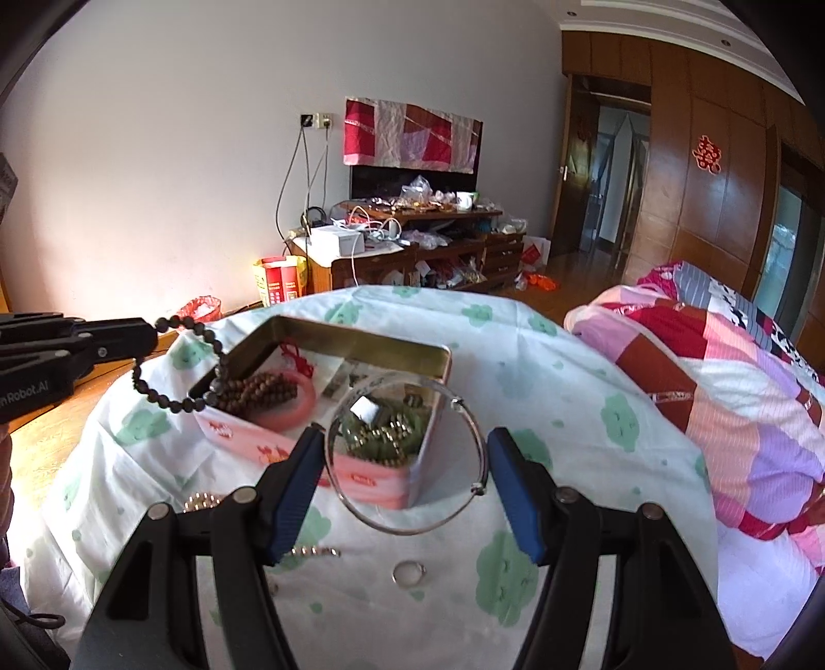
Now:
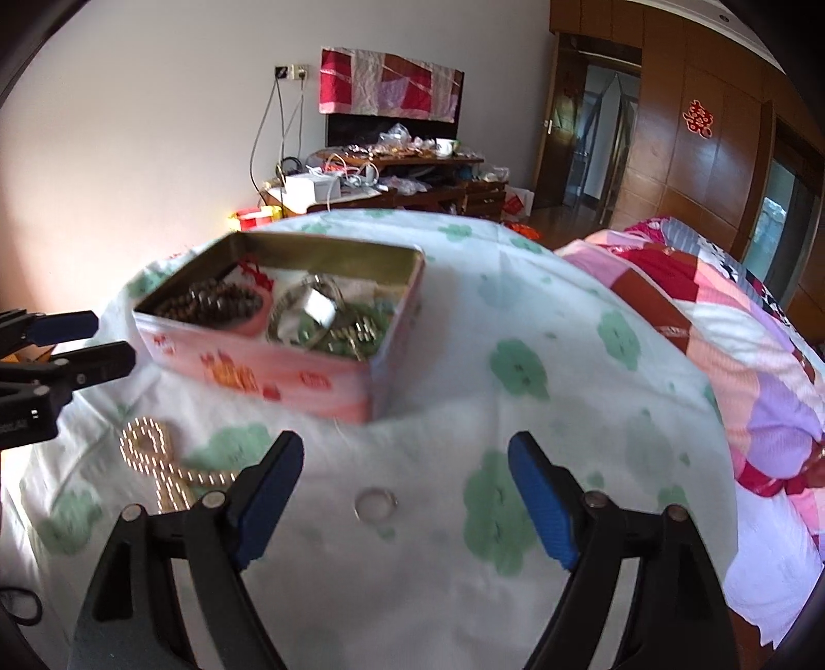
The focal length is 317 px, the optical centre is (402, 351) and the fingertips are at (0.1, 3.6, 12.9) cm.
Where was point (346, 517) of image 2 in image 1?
[386, 582]
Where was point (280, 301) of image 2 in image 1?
[321, 390]
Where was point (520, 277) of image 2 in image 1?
[535, 362]
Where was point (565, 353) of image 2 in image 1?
[569, 440]
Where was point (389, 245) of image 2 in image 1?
[419, 342]
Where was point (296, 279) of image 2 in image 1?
[334, 366]
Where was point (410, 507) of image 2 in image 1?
[436, 575]
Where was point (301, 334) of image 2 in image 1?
[345, 430]
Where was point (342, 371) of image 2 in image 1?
[385, 475]
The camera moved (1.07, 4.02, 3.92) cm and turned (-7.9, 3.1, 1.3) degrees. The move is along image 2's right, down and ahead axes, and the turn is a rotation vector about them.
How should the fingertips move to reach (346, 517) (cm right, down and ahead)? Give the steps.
In image 1: (386, 582)
Lens distortion: too large to triangulate
Estimated depth ≈ 13.3 cm
Right of the camera ≈ -2.6 cm
Down from the camera ≈ 7.8 cm
Offset = (right, down, depth) − fingertips = (-2.6, 7.8, 13.3) − (0.1, 3.6, 12.9) = (-2.7, 4.2, 0.4) cm
Would the fingertips close on that exact spot? no
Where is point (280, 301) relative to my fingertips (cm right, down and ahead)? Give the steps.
In image 1: (321, 390)
Lens distortion: too large to triangulate
Estimated depth ≈ 25.4 cm
Right of the camera ≈ -10.5 cm
Down from the camera ≈ -4.3 cm
Offset = (right, down, depth) − fingertips = (-10.5, -4.3, 25.4) − (0.1, 3.6, 12.9) = (-10.6, -7.9, 12.5) cm
Would the fingertips close on that exact spot? no
